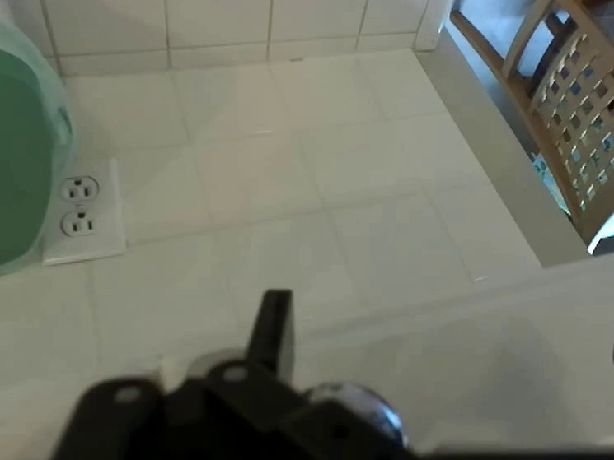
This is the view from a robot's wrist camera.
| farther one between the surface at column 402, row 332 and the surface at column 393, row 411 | The surface at column 402, row 332. |
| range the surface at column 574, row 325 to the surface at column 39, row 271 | 17.2 inches. |
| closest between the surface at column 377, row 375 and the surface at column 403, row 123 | The surface at column 377, row 375. |
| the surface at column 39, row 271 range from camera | 19.8 inches. |
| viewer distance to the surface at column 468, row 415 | 6.5 inches. |
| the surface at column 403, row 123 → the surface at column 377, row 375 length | 20.9 inches. |
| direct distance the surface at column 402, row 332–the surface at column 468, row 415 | 1.2 inches. |
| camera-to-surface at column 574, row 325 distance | 7.4 inches. |
